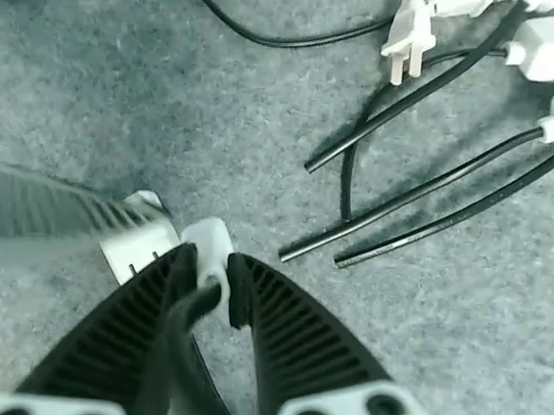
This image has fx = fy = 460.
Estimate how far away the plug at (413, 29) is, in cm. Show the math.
True size ≈ 2.0 cm
Endpoints: (393, 22), (434, 36)
Apparent size = √((434 - 393)² + (36 - 22)²) = 43 px
Depth = focal length × true size / apparent size = 460 × 2.0 / 43 = 21.4 cm
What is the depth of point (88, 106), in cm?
22.9
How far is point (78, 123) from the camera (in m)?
0.228
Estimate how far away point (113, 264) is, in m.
0.205
